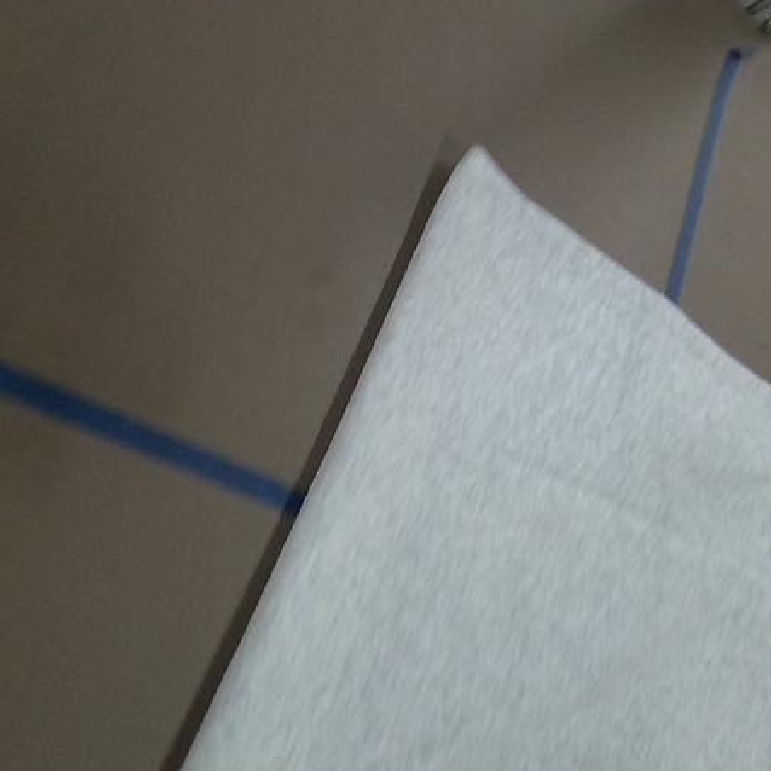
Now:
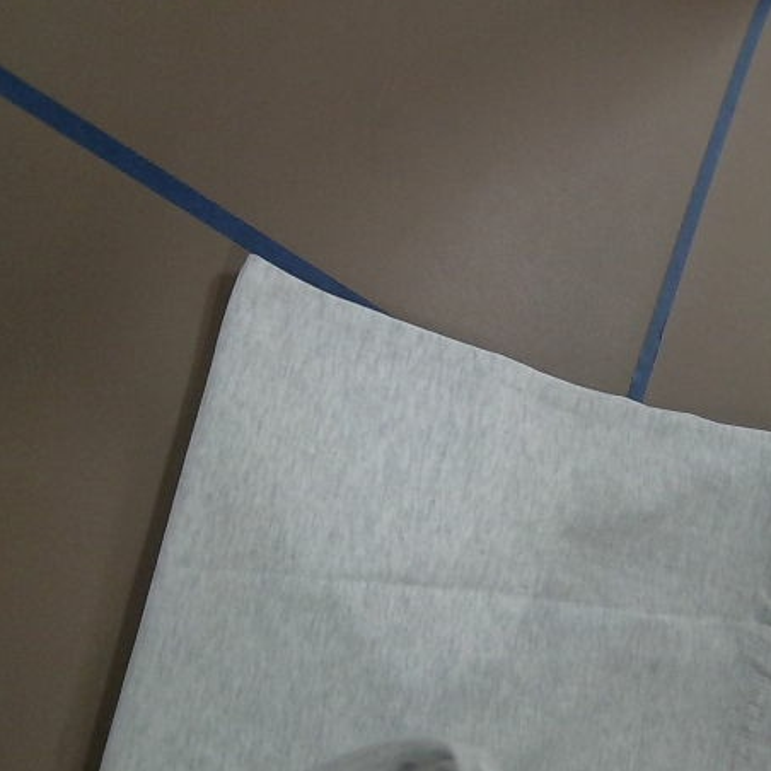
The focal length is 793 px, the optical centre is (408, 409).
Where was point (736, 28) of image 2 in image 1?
[708, 93]
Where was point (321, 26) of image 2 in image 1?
[245, 153]
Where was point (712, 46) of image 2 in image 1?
[684, 119]
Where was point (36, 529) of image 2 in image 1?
out of view
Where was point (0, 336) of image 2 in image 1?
out of view
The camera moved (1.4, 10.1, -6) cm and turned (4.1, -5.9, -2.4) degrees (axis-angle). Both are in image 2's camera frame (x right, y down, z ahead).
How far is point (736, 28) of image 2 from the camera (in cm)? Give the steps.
In image 1: (708, 93)
Lens distortion: small
With the camera's turn undone = (708, 93) rotated by (-4.1, 5.9, 2.4) degrees = (809, 159)
Parallax in y = 159 - 28 = 131 px
Pixels from centre = 159 - 409 = -250 px
Depth = (focal length × move down - pixels from centre × move ahead) / parallax = (793 × 10.1 - (-250) × (-6)) / 131 = (8009.3 - 1500) / 131 = 6509.3 / 131 = 49.7 cm
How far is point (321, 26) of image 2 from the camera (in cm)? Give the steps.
In image 1: (245, 153)
Lens distortion: small
With the camera's turn undone = (245, 153) rotated by (-4.1, 5.9, 2.4) degrees = (340, 213)
Parallax in y = 213 - 26 = 187 px
Pixels from centre = 213 - 409 = -196 px
Depth = (focal length × move down - pixels from centre × move ahead) / parallax = (793 × 10.1 - (-196) × (-6)) / 187 = (8009.3 - 1176) / 187 = 6833.3 / 187 = 36.5 cm
